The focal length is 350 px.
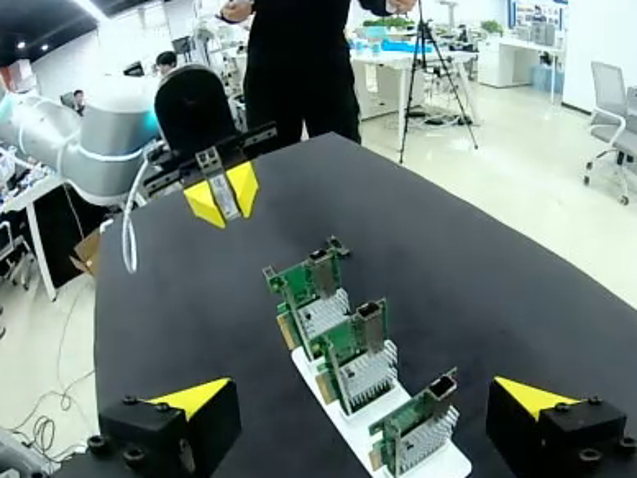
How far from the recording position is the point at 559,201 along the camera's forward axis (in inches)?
71.85

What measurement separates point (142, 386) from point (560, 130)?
372.8 centimetres

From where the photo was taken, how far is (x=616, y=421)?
0.049 metres

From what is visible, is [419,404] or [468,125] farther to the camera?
[468,125]

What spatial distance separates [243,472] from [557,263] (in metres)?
0.478

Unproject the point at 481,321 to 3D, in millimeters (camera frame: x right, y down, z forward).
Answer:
(191, 96, 369)

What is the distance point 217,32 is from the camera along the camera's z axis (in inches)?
80.04

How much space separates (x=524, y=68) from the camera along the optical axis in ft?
13.278

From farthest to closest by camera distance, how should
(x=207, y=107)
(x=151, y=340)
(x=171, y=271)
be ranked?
(x=171, y=271), (x=151, y=340), (x=207, y=107)

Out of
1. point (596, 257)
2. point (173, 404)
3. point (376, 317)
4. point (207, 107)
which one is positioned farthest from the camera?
point (596, 257)

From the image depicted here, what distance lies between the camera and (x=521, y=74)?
13.445 ft

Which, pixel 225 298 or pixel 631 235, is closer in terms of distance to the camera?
pixel 225 298

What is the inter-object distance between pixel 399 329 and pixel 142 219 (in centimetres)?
64.8

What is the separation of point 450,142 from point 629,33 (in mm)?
2609

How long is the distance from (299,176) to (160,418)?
699 mm

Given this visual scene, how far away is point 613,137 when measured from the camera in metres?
1.568

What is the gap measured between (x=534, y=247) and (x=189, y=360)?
51.0 centimetres

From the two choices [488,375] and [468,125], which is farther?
[468,125]

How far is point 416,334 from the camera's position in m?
0.378

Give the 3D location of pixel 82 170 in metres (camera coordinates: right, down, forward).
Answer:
(-0.329, -0.099, 0.392)

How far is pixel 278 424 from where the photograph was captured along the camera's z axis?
32.3 cm

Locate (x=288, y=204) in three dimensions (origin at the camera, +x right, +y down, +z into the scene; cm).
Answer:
(-5.9, -6.6, 66.3)

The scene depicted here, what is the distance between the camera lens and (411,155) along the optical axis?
2589mm
